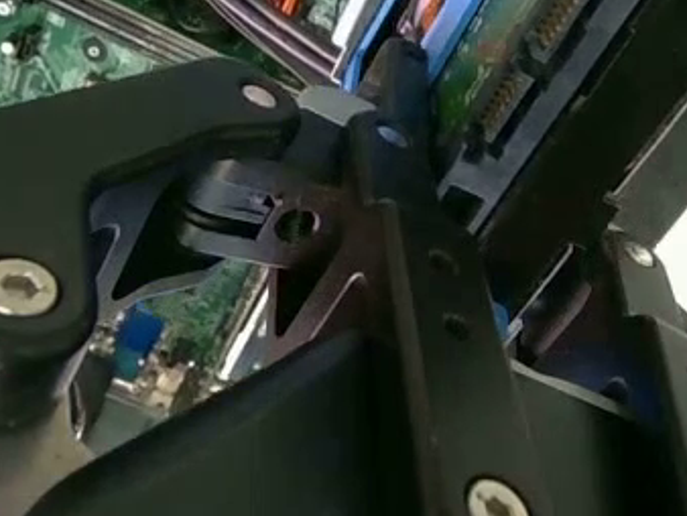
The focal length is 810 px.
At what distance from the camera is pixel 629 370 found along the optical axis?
0.325ft

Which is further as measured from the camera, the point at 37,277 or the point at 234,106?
the point at 234,106

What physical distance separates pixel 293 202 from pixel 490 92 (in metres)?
0.03

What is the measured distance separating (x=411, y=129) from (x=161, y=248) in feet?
0.14

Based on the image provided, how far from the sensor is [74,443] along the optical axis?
7.3cm

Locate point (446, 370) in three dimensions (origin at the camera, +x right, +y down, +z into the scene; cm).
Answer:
(1.0, 1.1, 7.7)

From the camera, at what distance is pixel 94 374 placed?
436 mm

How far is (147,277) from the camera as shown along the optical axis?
0.344 feet

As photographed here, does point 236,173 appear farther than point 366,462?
Yes

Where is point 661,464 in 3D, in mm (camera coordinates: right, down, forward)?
(33, 21, 83)

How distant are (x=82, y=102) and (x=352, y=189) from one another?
1.41 inches

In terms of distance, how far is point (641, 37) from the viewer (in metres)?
0.10

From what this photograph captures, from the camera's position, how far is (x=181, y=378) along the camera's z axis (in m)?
0.47

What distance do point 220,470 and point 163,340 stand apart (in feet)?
1.38

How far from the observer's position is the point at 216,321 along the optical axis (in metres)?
0.47

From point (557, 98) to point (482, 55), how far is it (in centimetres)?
1.9

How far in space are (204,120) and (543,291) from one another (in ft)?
0.20

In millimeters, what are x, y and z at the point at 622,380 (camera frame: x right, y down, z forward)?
(35, 15, 99)

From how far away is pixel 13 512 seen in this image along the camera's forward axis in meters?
0.07

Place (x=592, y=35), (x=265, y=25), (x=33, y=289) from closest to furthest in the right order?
(x=33, y=289) < (x=592, y=35) < (x=265, y=25)

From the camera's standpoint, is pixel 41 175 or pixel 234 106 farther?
pixel 234 106

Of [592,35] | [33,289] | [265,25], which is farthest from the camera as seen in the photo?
[265,25]

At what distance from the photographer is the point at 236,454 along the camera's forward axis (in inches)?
2.75
